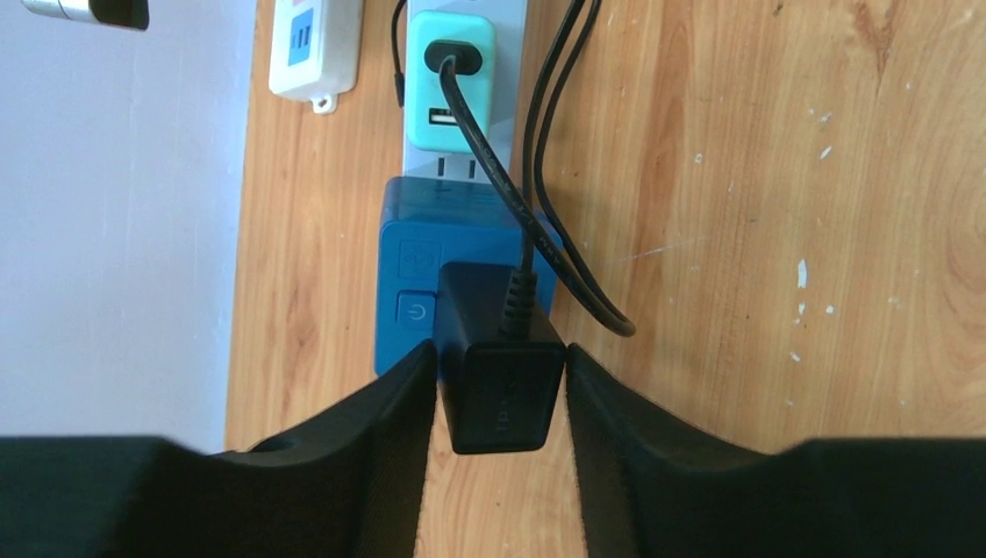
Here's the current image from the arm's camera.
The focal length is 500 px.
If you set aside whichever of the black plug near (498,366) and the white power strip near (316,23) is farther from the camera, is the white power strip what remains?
no

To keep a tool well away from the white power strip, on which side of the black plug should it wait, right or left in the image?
right

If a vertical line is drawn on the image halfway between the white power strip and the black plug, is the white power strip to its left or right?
left

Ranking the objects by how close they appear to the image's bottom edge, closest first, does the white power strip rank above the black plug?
no

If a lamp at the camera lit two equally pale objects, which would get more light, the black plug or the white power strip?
the black plug

